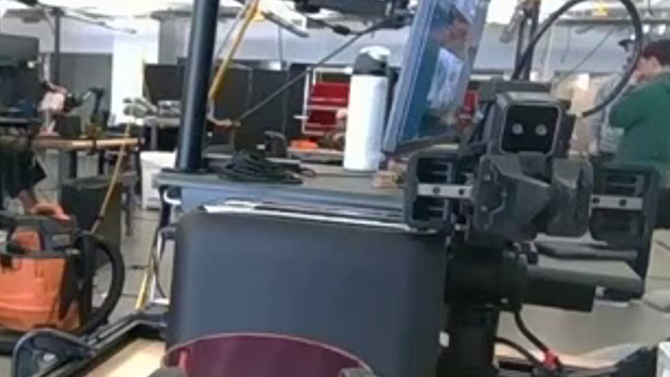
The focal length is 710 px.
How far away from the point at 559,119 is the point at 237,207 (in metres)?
0.277

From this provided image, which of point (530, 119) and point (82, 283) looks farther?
point (82, 283)

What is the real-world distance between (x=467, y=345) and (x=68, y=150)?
468.7cm

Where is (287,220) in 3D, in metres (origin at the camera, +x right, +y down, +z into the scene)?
(-0.042, 0.027, 0.609)

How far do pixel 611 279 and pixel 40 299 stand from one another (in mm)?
2541

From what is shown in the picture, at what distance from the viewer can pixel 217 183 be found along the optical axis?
1.197m

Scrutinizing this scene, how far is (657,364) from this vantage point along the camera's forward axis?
2.411 ft

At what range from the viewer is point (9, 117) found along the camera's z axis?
440.9 centimetres

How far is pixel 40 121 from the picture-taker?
186.58 inches

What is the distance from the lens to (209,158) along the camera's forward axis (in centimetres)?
136.1

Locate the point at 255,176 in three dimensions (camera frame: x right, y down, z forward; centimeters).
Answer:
(-14.2, -2.0, 124.0)

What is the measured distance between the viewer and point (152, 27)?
19.272 feet

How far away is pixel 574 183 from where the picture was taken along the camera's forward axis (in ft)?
1.921

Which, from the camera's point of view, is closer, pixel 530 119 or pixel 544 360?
pixel 530 119

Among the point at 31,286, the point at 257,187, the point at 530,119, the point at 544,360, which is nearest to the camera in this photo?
the point at 530,119

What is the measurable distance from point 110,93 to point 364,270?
5.563 metres

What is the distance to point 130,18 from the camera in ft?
19.035

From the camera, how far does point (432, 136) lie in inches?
52.71

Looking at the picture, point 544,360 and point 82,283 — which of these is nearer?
point 544,360

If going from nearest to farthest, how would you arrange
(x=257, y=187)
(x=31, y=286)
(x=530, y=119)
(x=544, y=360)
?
(x=530, y=119) → (x=544, y=360) → (x=257, y=187) → (x=31, y=286)

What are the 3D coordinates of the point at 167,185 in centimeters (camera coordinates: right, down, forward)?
(-29.8, -0.7, 123.9)

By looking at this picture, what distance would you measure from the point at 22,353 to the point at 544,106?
1.702ft

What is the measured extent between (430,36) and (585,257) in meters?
0.431
